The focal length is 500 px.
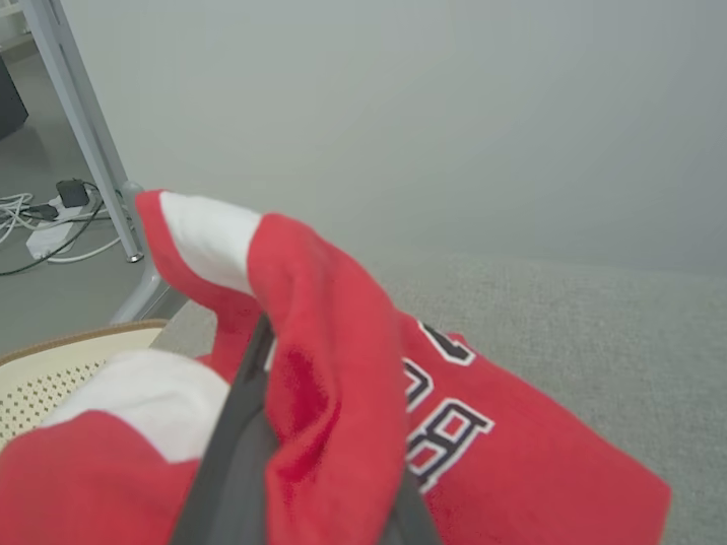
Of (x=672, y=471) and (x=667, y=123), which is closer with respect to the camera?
(x=672, y=471)

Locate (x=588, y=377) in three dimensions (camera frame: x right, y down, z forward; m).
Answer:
(0.108, 0.051, 0.250)

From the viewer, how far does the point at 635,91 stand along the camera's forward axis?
48.8 cm

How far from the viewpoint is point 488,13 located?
0.479m

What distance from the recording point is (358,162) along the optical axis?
2.020 ft

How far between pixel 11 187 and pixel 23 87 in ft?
3.357

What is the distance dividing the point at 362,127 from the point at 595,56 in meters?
0.242

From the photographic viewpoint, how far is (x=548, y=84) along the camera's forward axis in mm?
505

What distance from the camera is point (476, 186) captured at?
23.35 inches

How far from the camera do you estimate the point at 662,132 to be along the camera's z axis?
50.4 cm

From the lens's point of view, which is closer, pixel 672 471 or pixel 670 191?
pixel 672 471

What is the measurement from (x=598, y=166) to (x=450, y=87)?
0.575ft

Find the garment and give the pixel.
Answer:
(529,508)

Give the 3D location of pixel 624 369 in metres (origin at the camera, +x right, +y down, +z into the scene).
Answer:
(0.126, 0.047, 0.252)

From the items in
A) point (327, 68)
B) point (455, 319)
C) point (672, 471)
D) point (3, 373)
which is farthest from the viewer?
point (3, 373)

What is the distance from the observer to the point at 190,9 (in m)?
0.547

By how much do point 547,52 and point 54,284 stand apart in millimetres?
971

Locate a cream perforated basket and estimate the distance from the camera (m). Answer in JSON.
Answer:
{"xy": [1, 398], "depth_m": 0.603}

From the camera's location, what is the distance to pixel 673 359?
25.4cm
